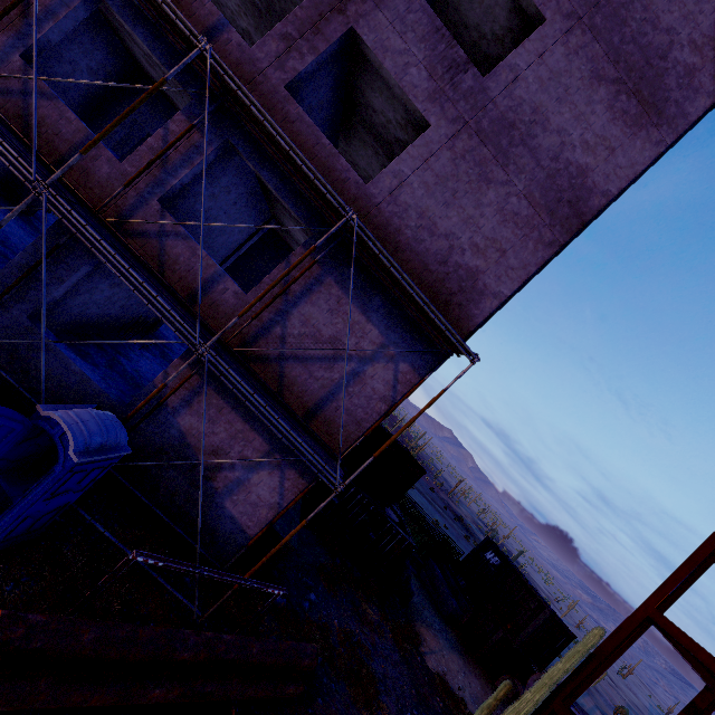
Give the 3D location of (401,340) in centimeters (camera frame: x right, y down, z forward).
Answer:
(114, -45, 922)

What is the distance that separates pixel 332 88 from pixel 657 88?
8.93 metres

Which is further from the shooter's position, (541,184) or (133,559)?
(541,184)

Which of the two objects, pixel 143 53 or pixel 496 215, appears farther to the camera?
pixel 143 53

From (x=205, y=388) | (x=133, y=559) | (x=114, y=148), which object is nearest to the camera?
(x=133, y=559)

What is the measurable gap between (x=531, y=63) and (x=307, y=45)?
18.4 ft

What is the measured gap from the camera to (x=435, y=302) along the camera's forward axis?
924 cm

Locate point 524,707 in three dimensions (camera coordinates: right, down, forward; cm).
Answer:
(428, 899, 917)

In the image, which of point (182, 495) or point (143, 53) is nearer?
point (182, 495)

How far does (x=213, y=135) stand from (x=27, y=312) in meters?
5.90

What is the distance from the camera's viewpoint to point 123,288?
1138cm

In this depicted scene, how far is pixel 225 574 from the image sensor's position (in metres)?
6.58

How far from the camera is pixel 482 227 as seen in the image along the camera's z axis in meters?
9.23

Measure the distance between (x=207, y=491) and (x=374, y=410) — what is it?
4.66 metres

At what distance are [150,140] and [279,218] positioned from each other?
22.2 ft

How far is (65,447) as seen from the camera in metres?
5.50

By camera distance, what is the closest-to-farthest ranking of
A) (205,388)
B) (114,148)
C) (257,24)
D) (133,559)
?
1. (133,559)
2. (205,388)
3. (257,24)
4. (114,148)

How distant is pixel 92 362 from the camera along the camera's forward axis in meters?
10.9

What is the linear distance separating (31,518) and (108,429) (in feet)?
5.76

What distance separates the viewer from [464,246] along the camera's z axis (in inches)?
363

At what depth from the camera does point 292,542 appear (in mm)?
11367

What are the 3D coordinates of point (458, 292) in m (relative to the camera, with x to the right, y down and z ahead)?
(2.63, -1.70, 9.29)

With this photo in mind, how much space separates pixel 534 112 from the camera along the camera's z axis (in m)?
9.14
